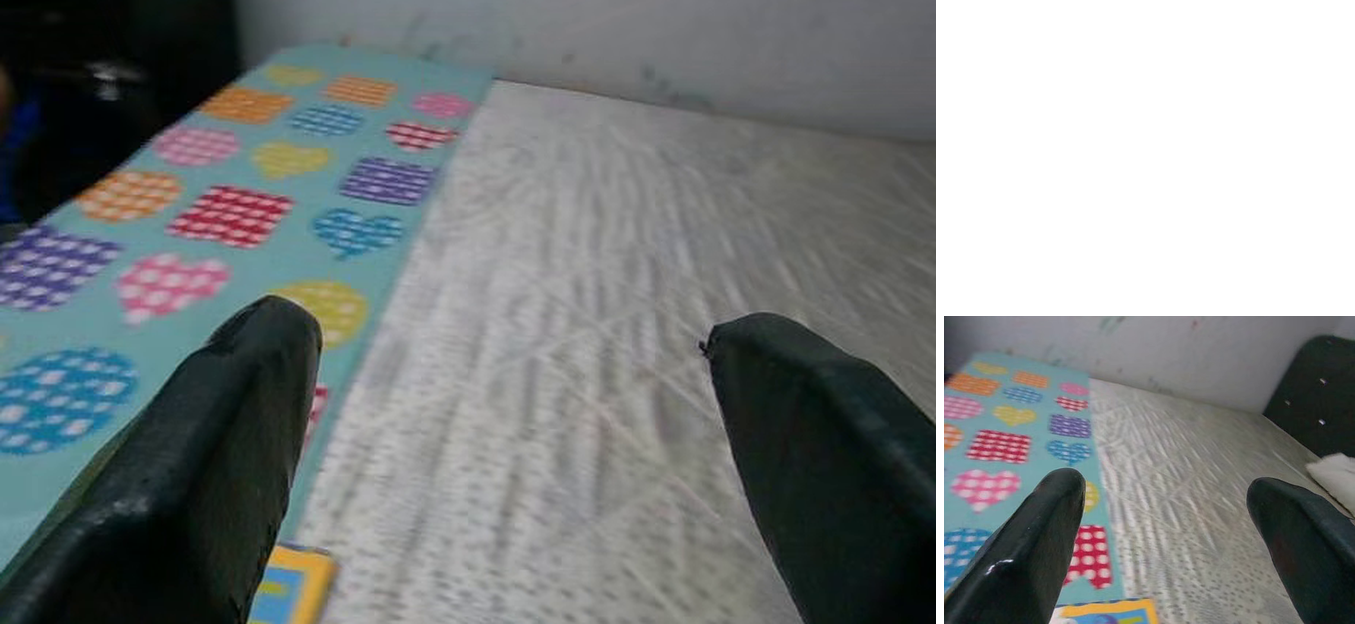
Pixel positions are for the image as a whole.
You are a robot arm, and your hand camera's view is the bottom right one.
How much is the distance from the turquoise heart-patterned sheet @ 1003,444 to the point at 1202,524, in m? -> 0.558 metres
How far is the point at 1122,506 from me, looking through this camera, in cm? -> 62.9 centimetres
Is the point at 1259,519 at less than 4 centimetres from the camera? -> Nope
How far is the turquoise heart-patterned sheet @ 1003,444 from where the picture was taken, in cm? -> 68.0 centimetres
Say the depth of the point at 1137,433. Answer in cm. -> 96.6 centimetres
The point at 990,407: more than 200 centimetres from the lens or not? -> Nope
